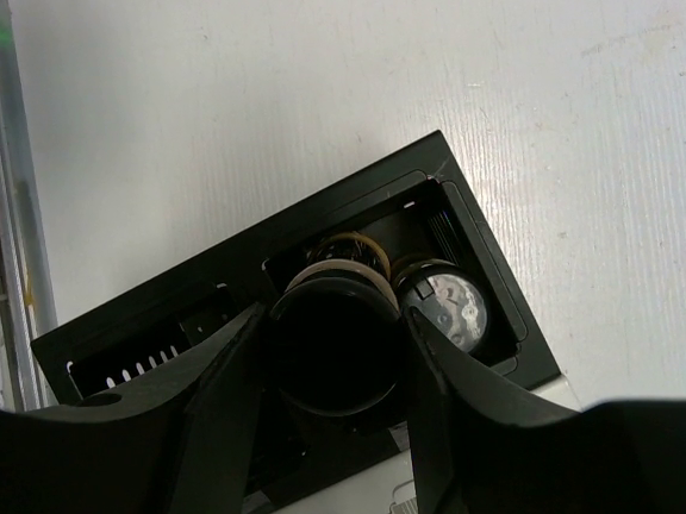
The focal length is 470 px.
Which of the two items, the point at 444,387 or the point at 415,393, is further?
the point at 415,393

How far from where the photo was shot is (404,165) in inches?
7.04

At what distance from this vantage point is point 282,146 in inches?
12.33

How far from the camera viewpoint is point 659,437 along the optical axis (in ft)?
0.103

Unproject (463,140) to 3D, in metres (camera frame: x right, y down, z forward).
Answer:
(0.079, -0.076, 0.304)

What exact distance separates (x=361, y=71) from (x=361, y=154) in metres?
0.054

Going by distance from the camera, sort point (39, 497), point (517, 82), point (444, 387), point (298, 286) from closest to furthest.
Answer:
point (39, 497), point (444, 387), point (298, 286), point (517, 82)

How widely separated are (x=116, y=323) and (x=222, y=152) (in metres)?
0.160

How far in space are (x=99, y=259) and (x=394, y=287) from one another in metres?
0.236

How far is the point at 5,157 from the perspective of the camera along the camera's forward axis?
333 mm

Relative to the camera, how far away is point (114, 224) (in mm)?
324

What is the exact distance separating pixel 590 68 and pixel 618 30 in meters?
0.030

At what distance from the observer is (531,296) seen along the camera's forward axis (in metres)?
0.303

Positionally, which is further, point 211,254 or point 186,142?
point 186,142

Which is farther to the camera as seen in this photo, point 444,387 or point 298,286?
point 298,286

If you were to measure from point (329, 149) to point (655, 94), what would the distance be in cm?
21.3

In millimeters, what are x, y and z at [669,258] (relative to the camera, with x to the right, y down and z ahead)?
(213, 1, 295)

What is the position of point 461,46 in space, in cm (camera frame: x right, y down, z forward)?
(7.7, -13.7, 30.2)

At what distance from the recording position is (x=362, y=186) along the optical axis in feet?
0.591

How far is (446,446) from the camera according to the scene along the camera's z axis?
78 millimetres

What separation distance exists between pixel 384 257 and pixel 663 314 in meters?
0.228

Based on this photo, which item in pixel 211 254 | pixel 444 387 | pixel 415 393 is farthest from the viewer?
pixel 211 254

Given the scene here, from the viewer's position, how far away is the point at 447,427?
0.077m
